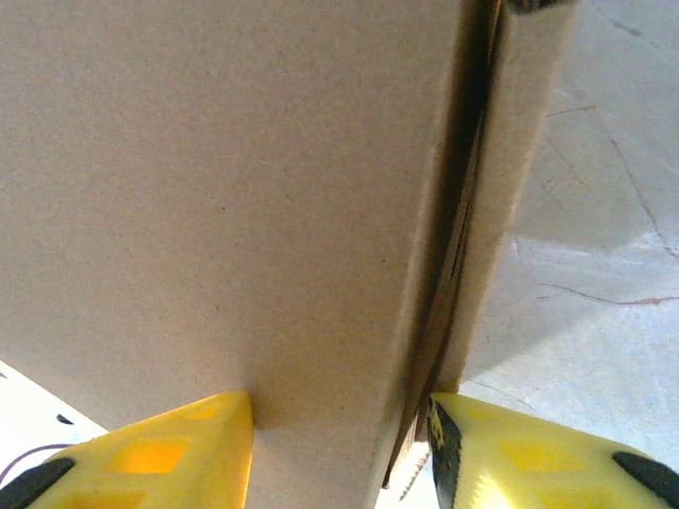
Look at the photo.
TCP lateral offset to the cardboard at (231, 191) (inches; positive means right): -0.7
